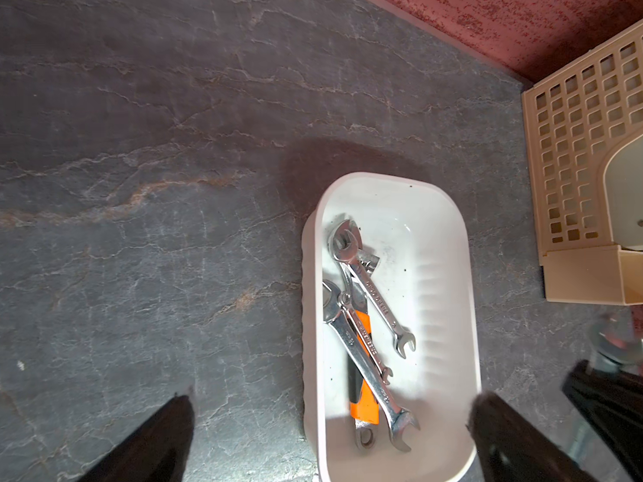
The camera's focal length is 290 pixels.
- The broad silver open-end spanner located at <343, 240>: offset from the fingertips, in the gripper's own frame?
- right: 0.011m, down: 0.039m and forward: 0.194m
